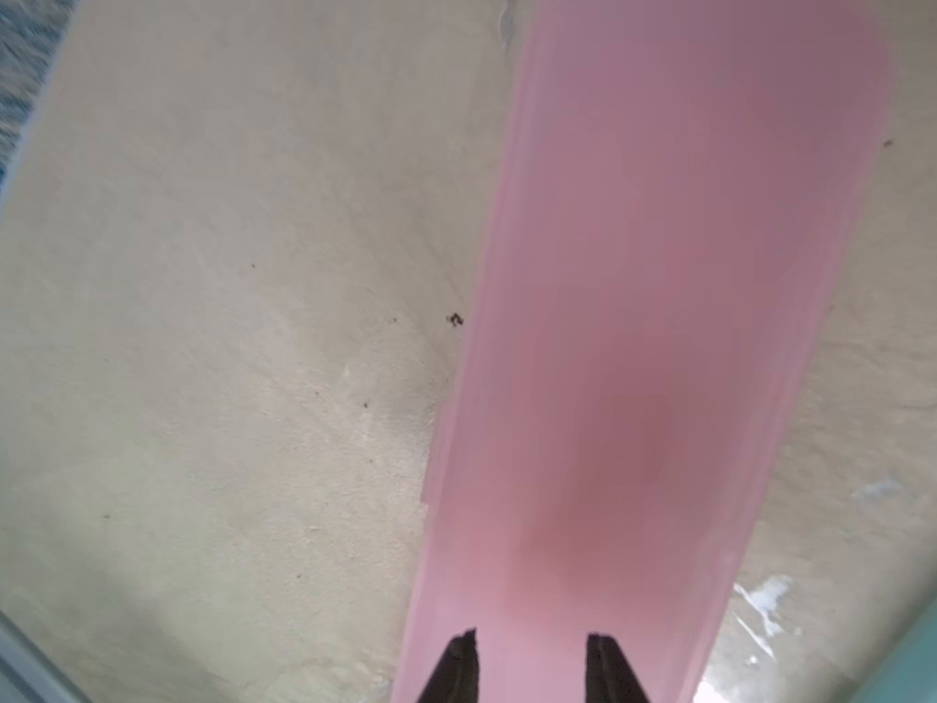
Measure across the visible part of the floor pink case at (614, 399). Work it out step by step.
Real span ~ 8.4 cm
Edges: (461, 364), (780, 438)
Span in pixels = sqrt((780 - 461)**2 + (438 - 364)**2) = 327 px
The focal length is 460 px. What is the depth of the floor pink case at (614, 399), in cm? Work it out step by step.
Distance = focal length * real span / span in pixels = 460 * 8.4 / 327 = 11.8 cm
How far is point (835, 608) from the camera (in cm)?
11.7
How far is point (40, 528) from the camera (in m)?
0.164
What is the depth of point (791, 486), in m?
0.115
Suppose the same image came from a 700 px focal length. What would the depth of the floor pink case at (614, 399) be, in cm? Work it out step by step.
Distance = focal length * real span / span in pixels = 700 * 8.4 / 327 = 18.0 cm
